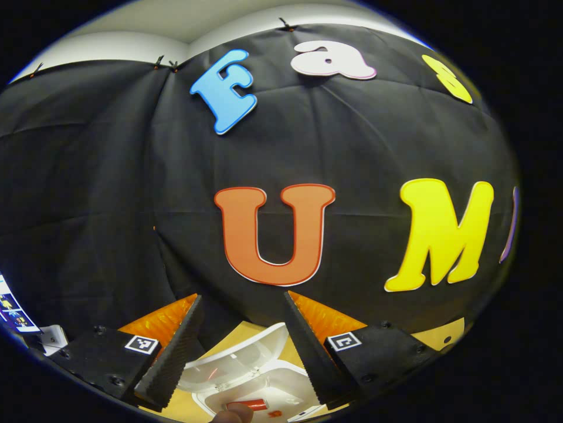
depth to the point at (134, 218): 498 mm
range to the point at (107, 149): 393 mm
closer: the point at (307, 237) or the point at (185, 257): the point at (307, 237)
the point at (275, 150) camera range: 437 mm
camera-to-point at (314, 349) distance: 67 mm
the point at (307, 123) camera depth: 407 mm
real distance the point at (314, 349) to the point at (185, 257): 594 mm
